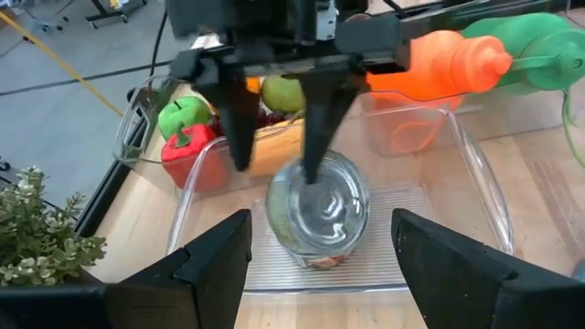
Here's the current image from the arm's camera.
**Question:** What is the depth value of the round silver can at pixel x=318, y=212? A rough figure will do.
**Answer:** Roughly 25 cm

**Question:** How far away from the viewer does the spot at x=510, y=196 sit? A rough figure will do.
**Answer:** Roughly 29 cm

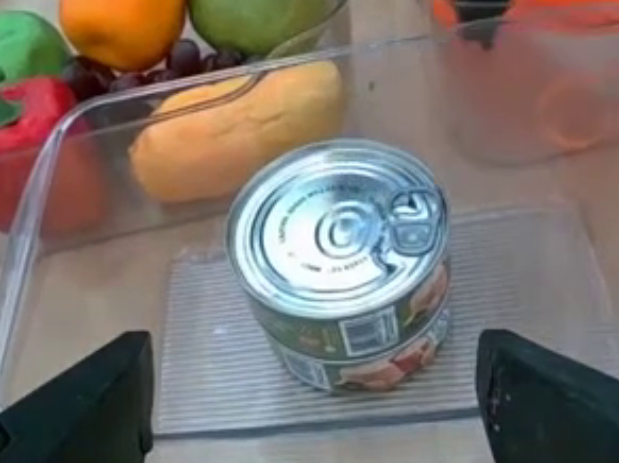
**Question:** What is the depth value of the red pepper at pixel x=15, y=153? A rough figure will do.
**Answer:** Roughly 32 cm

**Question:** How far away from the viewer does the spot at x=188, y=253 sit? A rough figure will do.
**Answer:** Roughly 37 cm

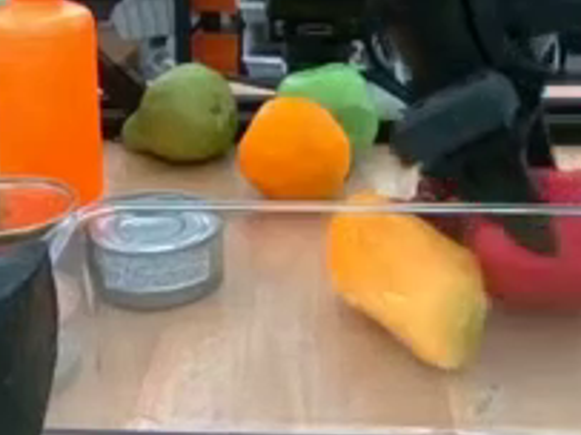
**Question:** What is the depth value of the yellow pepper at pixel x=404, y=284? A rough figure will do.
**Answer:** Roughly 46 cm

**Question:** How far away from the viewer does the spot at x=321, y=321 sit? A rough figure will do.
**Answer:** Roughly 49 cm

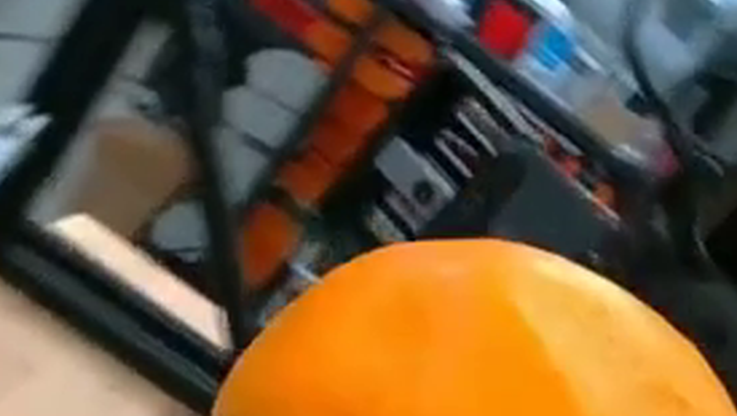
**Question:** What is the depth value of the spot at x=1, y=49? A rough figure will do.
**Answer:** Roughly 347 cm

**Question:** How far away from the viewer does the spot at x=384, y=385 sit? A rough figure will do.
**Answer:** Roughly 9 cm

